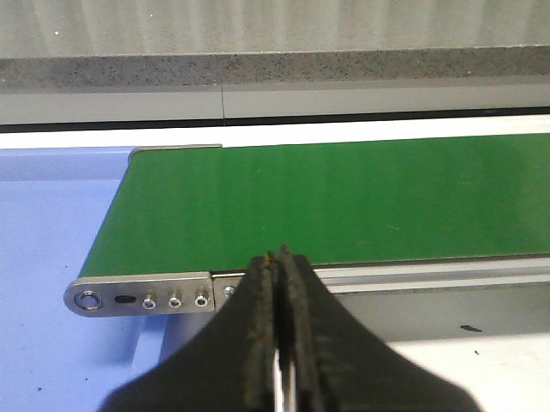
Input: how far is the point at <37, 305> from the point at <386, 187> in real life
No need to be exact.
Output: Approx. 27 cm
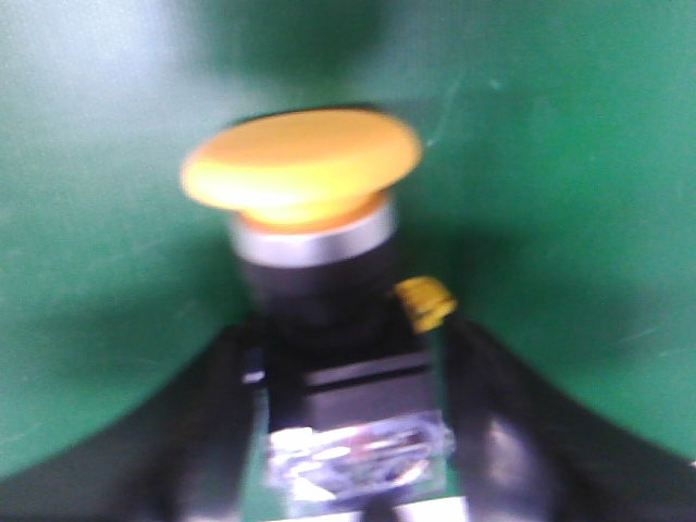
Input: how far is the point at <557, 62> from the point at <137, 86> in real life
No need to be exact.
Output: Approx. 8 cm
